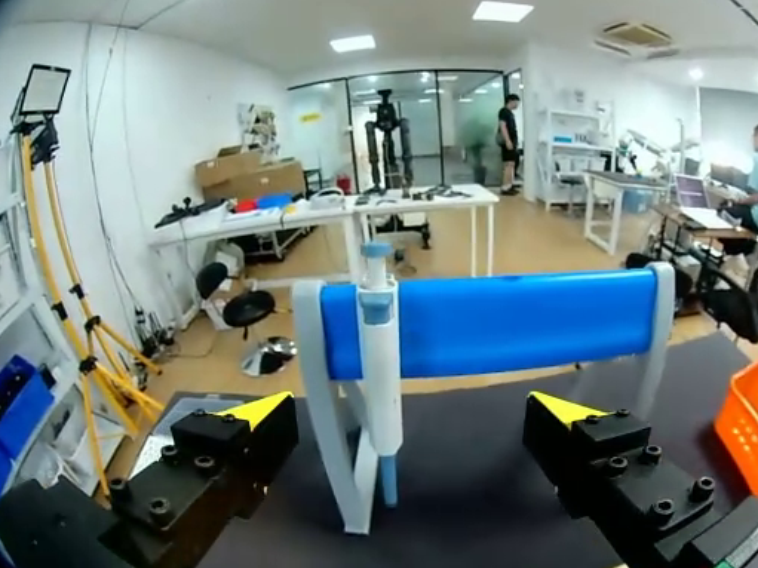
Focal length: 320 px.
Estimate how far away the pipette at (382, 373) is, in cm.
19.9
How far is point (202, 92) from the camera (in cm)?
237.9
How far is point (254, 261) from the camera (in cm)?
307.3
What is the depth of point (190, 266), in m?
2.36
